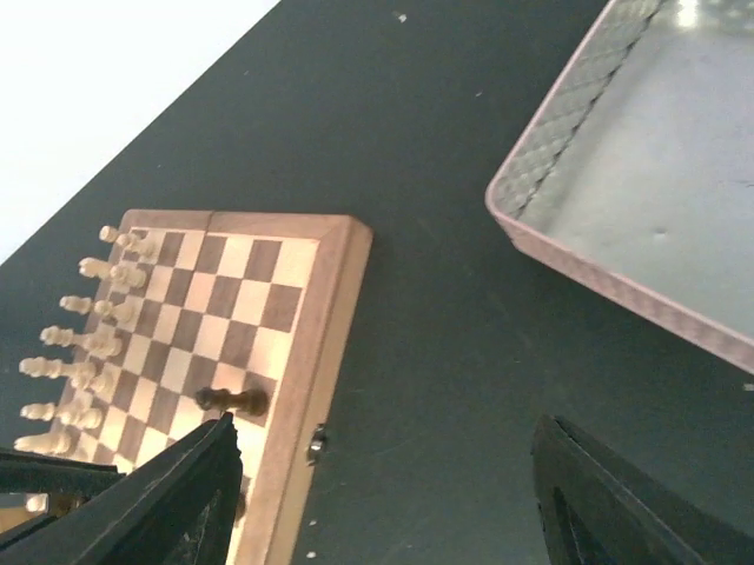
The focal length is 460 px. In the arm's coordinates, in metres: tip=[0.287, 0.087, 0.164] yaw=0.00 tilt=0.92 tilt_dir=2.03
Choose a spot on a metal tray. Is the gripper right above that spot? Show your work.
Metal tray: at (624, 187)
Where the gripper would land: (546, 446)
Gap right in the image ≈ 0.055 m
Gap up in the image ≈ 0.127 m
Image right, in the arm's axes = (cos(yaw), sin(yaw)) = (cos(0.00), sin(0.00)) = (1.000, 0.000)
Image up, in the arm's axes = (-sin(yaw), cos(yaw)) = (0.000, 1.000)
Move = gap right · image right + gap up · image up = 0.055 · (1.000, 0.000) + 0.127 · (0.000, 1.000) = (0.055, 0.127) m
New position = tip + move = (0.287, 0.087) + (0.055, 0.127) = (0.342, 0.214) m
Distance to move = √(0.055² + 0.127²) = 0.138 m
Lined up (within 0.02 m)? 0.138 ≥ 0.02, so no
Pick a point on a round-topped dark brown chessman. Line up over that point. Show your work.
Round-topped dark brown chessman: at (252, 400)
Where the gripper would land: (546, 446)
Gap right in the image ≈ -0.164 m
Gap up in the image ≈ 0.027 m
Image right, in the arm's axes = (cos(yaw), sin(yaw)) = (cos(0.00), sin(0.00)) = (1.000, 0.000)
Image up, in the arm's axes = (-sin(yaw), cos(yaw)) = (0.000, 1.000)
Move = gap right · image right + gap up · image up = -0.164 · (1.000, 0.000) + 0.027 · (0.000, 1.000) = (-0.164, 0.027) m
New position = tip + move = (0.287, 0.087) + (-0.164, 0.027) = (0.123, 0.114) m
Distance to move = √((-0.164)² + 0.027²) = 0.166 m
Lined up already (within 0.02 m)? 0.166 ≥ 0.02, so no
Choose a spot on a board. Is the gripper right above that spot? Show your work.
Board: at (244, 305)
Where the gripper would land: (546, 446)
Gap right in the image ≈ -0.190 m
Gap up in the image ≈ 0.095 m
Image right, in the arm's axes = (cos(yaw), sin(yaw)) = (cos(0.00), sin(0.00)) = (1.000, 0.000)
Image up, in the arm's axes = (-sin(yaw), cos(yaw)) = (0.000, 1.000)
Move = gap right · image right + gap up · image up = -0.190 · (1.000, 0.000) + 0.095 · (0.000, 1.000) = (-0.190, 0.095) m
New position = tip + move = (0.287, 0.087) + (-0.190, 0.095) = (0.097, 0.182) m
Distance to move = √((-0.190)² + 0.095²) = 0.212 m
Lined up (within 0.02 m)? 0.212 ≥ 0.02, so no
